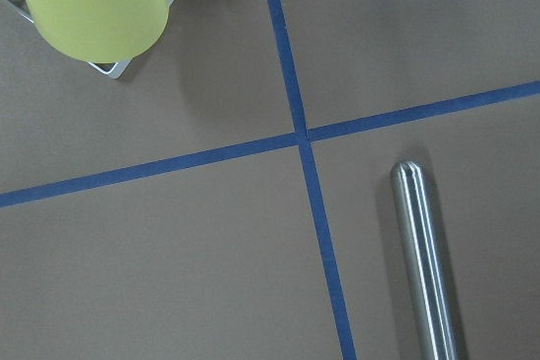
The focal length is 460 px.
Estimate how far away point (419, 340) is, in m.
0.333
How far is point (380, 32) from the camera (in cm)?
34.7
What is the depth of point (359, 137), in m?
0.346
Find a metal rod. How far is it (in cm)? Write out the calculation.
Pixel: (429, 298)
Opposite edges: (410, 292), (443, 286)
Span in pixels = sqrt((443 - 410)**2 + (292 - 286)**2) = 34 px
True span ~ 2.4 cm
Distance from the camera = focal length * true span / span in pixels = 460 * 2.4 / 34 = 32.5 cm
